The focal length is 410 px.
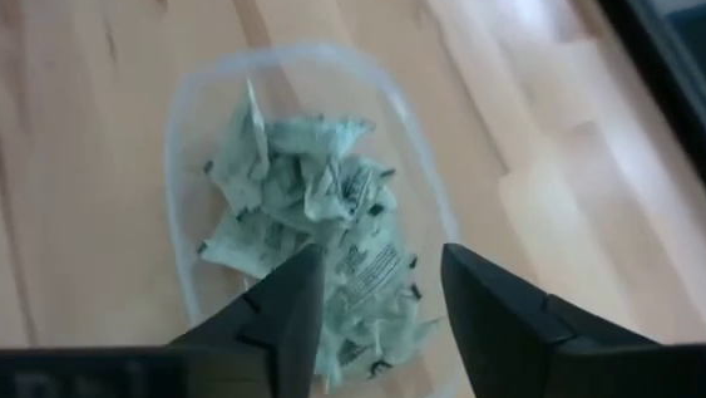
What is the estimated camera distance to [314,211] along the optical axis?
14.9 centimetres

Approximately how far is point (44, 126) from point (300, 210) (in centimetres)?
12.2

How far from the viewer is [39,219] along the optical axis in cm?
16.7

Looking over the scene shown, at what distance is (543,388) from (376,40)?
0.205 m

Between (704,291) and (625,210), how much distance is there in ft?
0.205

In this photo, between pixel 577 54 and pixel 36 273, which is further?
pixel 577 54

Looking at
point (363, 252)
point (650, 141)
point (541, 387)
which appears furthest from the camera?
point (650, 141)

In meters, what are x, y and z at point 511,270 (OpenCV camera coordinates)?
(0.080, 0.036, 0.207)

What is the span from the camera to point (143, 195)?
0.589ft

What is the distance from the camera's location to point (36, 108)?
0.591ft

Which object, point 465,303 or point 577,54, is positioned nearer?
point 465,303

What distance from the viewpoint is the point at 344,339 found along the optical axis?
0.147 meters

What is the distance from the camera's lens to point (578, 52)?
0.860ft

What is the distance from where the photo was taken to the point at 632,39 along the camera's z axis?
10.57 inches

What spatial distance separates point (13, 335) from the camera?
15.4 centimetres

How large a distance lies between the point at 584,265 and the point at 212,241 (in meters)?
0.189

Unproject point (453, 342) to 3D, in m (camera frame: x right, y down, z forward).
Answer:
(0.047, 0.067, 0.190)

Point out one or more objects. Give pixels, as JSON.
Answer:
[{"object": "clear tub", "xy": [194, 98]}]
